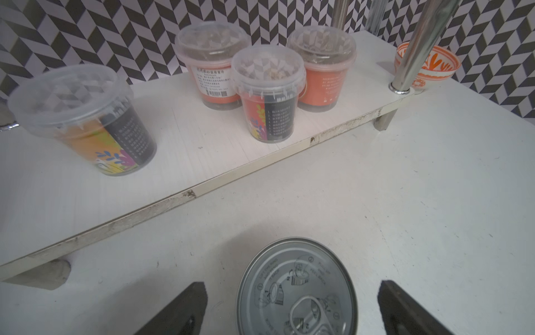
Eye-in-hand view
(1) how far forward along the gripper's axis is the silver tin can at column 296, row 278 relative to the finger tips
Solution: 19 millimeters along the approach axis.
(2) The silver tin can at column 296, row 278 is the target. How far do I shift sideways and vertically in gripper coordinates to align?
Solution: You'd move 9 millimeters right and 21 millimeters down.
